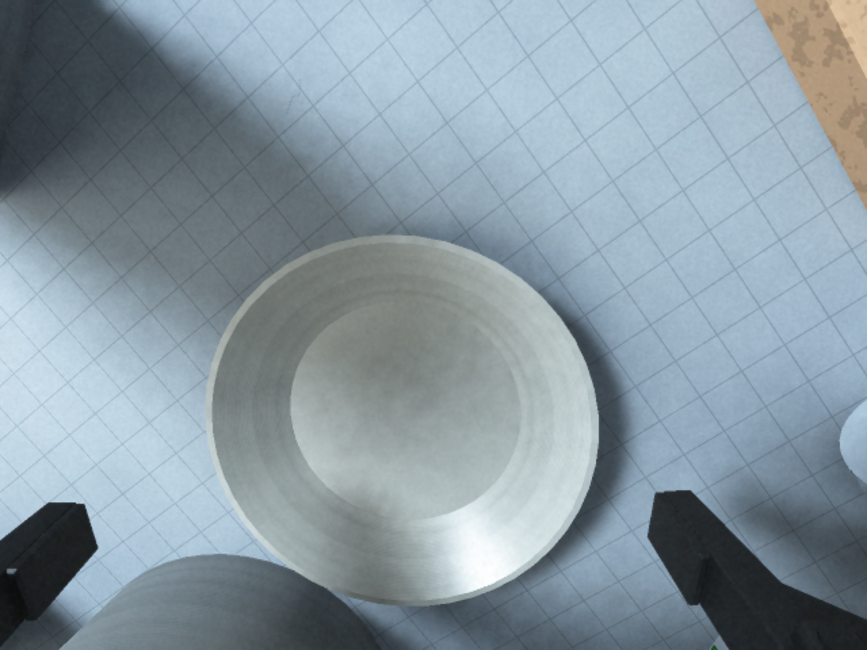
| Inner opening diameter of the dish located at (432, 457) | 4 in |
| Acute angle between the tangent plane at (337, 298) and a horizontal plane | 40 degrees |
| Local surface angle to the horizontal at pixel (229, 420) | 41 degrees |
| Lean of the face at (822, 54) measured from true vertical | 0 degrees |
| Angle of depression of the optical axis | 78 degrees |
